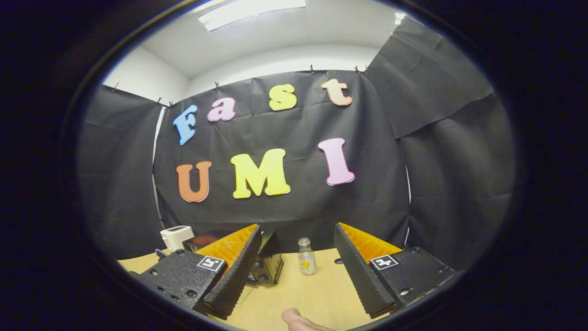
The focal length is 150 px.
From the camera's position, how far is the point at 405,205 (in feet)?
2.358

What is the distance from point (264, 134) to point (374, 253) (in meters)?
0.887

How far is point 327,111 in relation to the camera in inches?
34.17

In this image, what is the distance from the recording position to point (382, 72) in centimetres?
66.8

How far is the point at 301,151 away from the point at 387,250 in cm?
80.1

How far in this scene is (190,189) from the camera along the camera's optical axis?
2.650 ft

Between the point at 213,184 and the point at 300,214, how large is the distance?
1.869ft

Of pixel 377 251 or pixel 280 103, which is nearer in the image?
pixel 377 251

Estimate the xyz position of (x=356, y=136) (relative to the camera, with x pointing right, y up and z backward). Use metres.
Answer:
(0.371, 0.221, -0.822)

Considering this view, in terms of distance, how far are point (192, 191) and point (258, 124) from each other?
2.211ft

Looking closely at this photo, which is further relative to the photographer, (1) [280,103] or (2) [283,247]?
(1) [280,103]

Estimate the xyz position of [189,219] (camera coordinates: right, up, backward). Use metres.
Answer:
(-0.719, -0.396, -0.766)

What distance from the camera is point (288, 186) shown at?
2.712 feet

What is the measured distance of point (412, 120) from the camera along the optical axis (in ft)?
1.900

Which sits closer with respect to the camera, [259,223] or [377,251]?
[377,251]

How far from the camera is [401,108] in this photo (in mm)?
644

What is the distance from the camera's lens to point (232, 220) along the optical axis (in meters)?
0.779

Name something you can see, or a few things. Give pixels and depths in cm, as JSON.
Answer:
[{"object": "bottle", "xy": [305, 257], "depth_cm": 41.4}]
